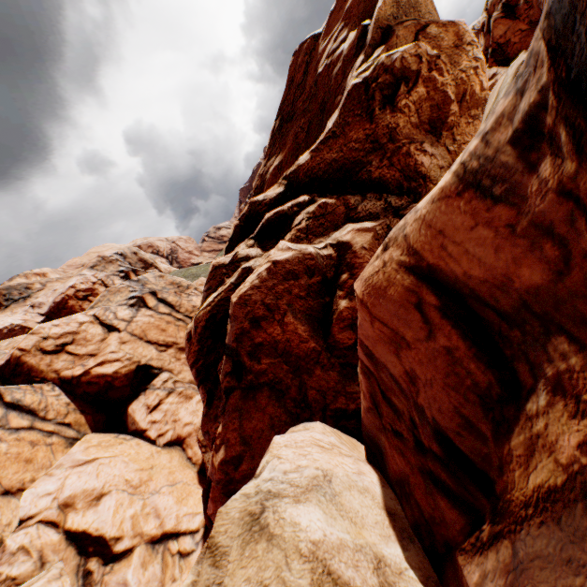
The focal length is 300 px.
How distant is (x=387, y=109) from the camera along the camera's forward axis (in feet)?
38.2

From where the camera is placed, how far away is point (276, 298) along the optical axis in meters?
8.97

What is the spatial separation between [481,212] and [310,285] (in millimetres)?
5835

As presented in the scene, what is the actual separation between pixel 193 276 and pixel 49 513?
2517 inches

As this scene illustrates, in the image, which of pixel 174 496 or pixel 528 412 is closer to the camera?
pixel 528 412

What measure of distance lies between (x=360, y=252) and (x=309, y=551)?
7.31m

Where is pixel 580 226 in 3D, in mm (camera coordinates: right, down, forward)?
(2788, -655, 2879)

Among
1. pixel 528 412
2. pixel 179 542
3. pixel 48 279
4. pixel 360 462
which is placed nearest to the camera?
pixel 528 412

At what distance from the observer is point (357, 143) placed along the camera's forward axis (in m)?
12.1

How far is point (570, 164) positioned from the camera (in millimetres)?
2948

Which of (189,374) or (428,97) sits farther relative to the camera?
(189,374)

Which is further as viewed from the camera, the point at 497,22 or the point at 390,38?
the point at 497,22

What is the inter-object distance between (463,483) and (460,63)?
47.6 ft

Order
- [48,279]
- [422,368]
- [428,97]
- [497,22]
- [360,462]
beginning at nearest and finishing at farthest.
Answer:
1. [422,368]
2. [360,462]
3. [428,97]
4. [497,22]
5. [48,279]

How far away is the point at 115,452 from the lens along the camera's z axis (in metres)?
18.8

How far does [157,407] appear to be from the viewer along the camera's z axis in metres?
22.3

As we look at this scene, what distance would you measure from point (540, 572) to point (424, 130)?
13.8 meters

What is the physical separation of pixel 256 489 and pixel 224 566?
1038mm

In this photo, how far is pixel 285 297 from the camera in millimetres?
9034

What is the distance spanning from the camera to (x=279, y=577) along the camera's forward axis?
3.68m

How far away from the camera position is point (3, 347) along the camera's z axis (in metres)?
35.3

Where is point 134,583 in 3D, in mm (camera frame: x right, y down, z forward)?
(-6577, 12005, 12479)

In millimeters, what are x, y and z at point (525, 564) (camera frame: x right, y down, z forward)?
(2195, 2555, 2816)
